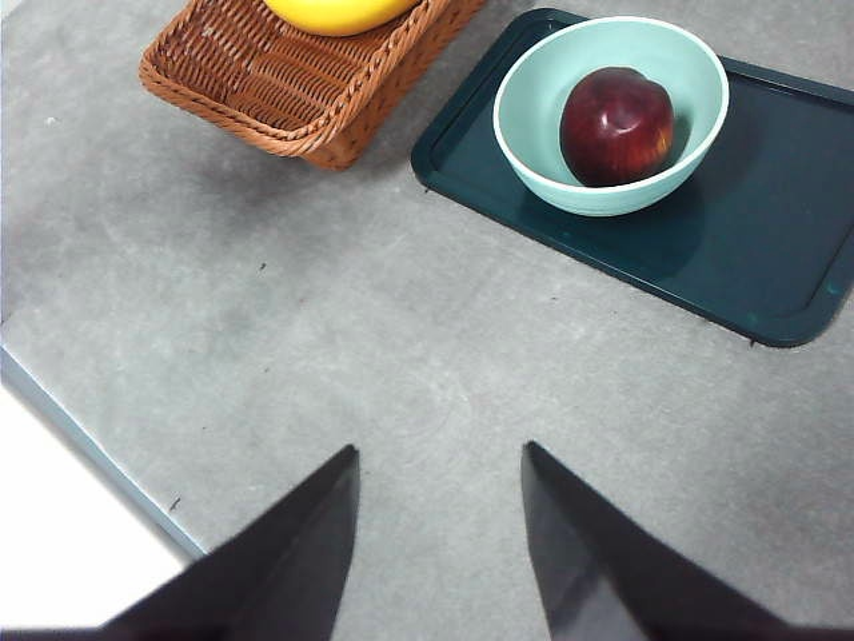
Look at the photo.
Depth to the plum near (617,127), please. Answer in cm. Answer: 31 cm.
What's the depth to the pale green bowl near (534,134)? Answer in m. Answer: 0.36 m.
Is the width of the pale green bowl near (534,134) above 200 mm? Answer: No.
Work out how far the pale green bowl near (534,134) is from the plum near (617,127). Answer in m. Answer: 0.06 m.
